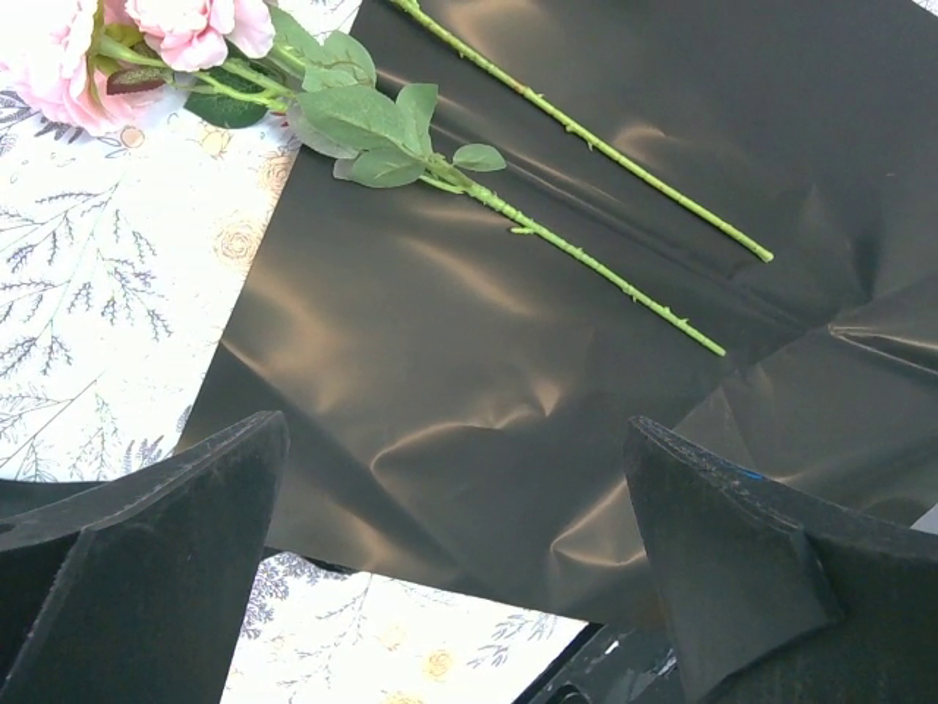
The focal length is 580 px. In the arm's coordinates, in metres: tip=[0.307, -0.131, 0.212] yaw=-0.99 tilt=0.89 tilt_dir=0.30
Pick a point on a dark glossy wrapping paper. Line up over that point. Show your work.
Dark glossy wrapping paper: at (458, 374)
Where the gripper would land: (348, 376)
Gap right in the image ≈ 0.066 m
Gap up in the image ≈ 0.000 m
Image right, in the arm's axes = (cos(yaw), sin(yaw)) = (cos(-0.99), sin(-0.99)) = (0.549, -0.836)
Image up, in the arm's axes = (-sin(yaw), cos(yaw)) = (0.836, 0.549)
Move = gap right × image right + gap up × image up = 0.066 × (0.549, -0.836) + 0.000 × (0.836, 0.549) = (0.036, -0.055) m
Goal = tip + move = (0.307, -0.131) + (0.036, -0.055) = (0.343, -0.186) m
Length of the move = √(0.036² + (-0.055)²) = 0.066 m
Lined up before the move (within 0.02 m)? 0.066 ≥ 0.02, so no
